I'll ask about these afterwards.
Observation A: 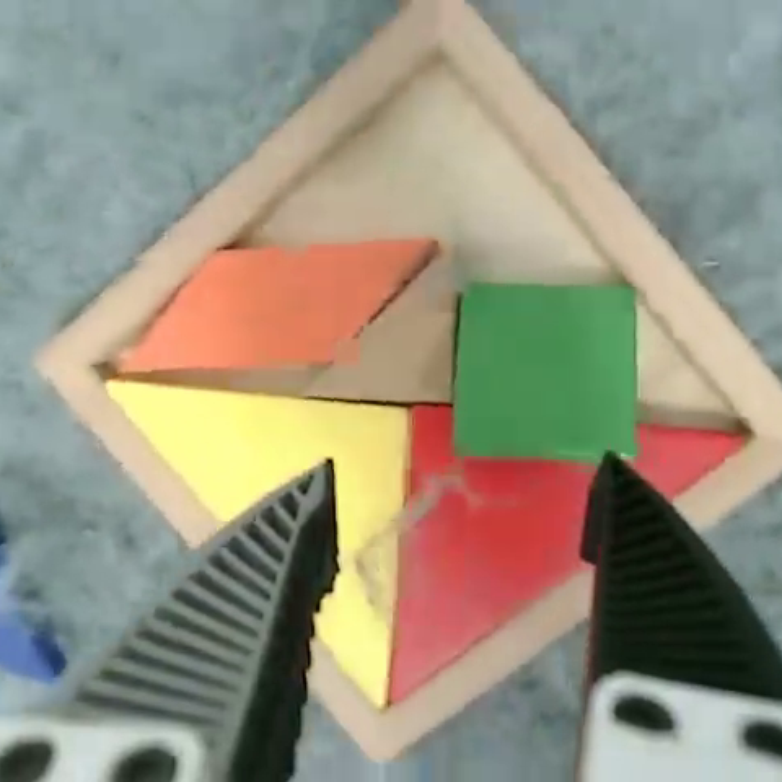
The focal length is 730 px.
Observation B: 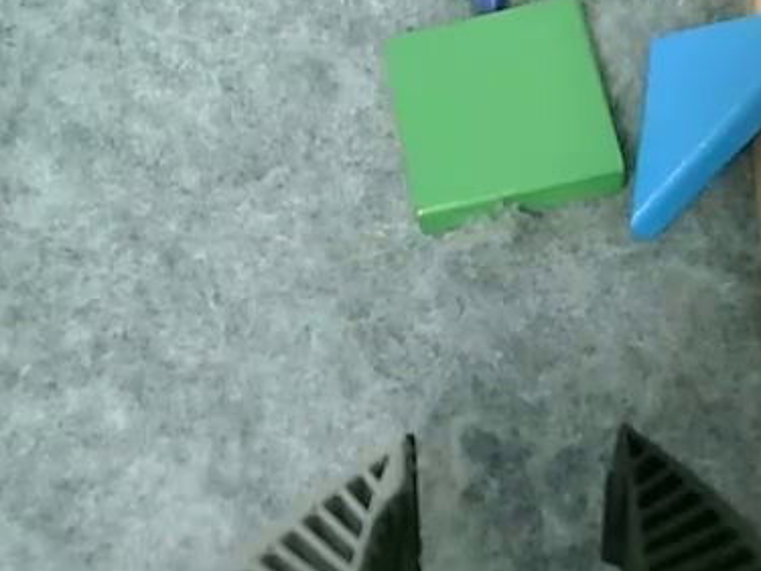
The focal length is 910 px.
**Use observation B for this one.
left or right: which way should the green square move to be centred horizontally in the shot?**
left

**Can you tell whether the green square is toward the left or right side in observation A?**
right

